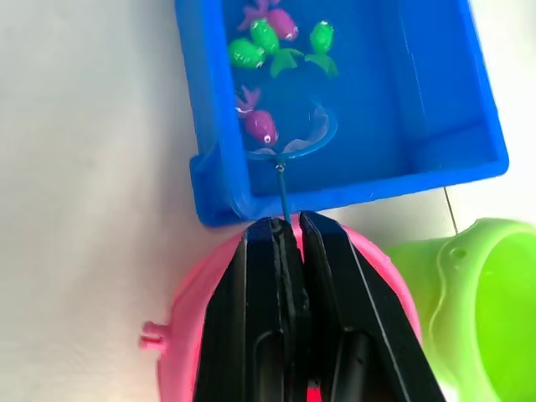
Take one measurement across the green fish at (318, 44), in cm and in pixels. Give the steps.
Actual span ≈ 3.1 cm
Edge pixels: (317, 24), (321, 68)
Span in pixels = √((321 − 317)² + (68 − 24)²) = 44 px
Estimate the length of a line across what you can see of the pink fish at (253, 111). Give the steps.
Actual span ≈ 4.3 cm
Edge pixels: (242, 87), (269, 146)
Span in pixels = √((269 − 242)² + (146 − 87)²) = 65 px
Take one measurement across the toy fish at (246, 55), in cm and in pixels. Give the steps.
Actual span ≈ 1.8 cm
Edge pixels: (246, 39), (246, 67)
Span in pixels = 67 − 39 = 28 px
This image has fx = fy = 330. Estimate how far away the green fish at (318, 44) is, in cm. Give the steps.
Distance from the camera = focal length × actual span ÷ span in pixels = 330 × 3.1 ÷ 44 = 23.2 cm
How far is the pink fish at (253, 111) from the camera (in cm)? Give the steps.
Distance from the camera = focal length × actual span ÷ span in pixels = 330 × 4.3 ÷ 65 = 21.8 cm
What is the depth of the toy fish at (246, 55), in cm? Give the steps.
Distance from the camera = focal length × actual span ÷ span in pixels = 330 × 1.8 ÷ 28 = 21.2 cm
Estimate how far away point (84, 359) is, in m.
0.168
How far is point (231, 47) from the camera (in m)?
0.212
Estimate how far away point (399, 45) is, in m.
0.260
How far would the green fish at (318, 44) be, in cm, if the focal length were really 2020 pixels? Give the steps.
Distance from the camera = focal length × actual span ÷ span in pixels = 2020 × 3.1 ÷ 44 = 142.3 cm
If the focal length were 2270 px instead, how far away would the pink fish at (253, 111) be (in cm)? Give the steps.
Distance from the camera = focal length × actual span ÷ span in pixels = 2270 × 4.3 ÷ 65 = 150.2 cm
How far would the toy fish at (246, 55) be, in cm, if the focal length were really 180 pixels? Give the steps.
Distance from the camera = focal length × actual span ÷ span in pixels = 180 × 1.8 ÷ 28 = 11.6 cm
